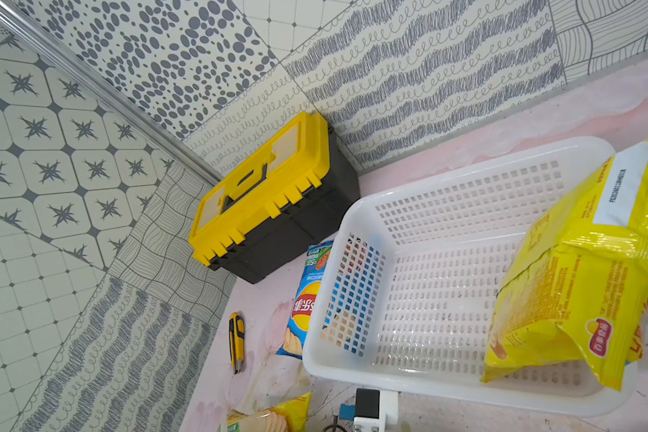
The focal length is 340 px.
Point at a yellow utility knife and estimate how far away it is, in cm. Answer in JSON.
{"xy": [237, 328], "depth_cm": 75.6}
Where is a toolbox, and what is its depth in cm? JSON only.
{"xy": [282, 201], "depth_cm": 62.4}
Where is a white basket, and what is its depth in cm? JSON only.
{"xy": [427, 239], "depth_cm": 53.5}
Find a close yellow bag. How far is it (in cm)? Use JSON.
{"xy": [577, 294], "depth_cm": 22.2}
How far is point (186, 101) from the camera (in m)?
0.753
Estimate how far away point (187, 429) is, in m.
0.718
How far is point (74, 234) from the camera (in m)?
0.684
